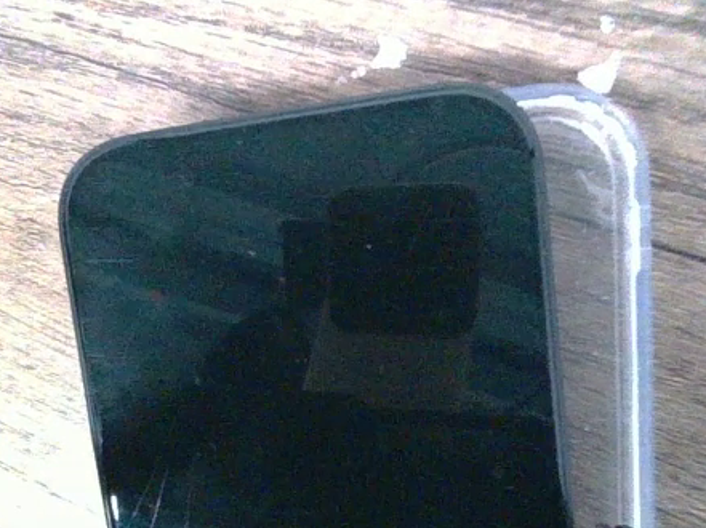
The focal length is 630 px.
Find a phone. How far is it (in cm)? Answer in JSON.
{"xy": [312, 298], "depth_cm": 9.1}
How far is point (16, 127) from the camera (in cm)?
12.4
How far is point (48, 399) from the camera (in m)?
0.129
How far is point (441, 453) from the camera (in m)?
0.089
